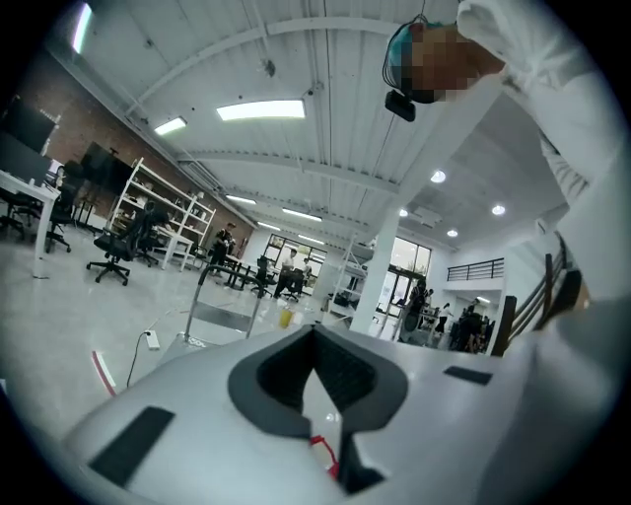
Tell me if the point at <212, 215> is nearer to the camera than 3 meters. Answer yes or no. No.
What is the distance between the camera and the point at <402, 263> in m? ~5.43 meters.
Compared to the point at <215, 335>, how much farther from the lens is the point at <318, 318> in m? ~2.48 meters.
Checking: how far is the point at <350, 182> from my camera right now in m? ~2.20 meters.
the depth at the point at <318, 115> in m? ~1.42 meters.
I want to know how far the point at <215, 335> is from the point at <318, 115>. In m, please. ~2.81 meters.
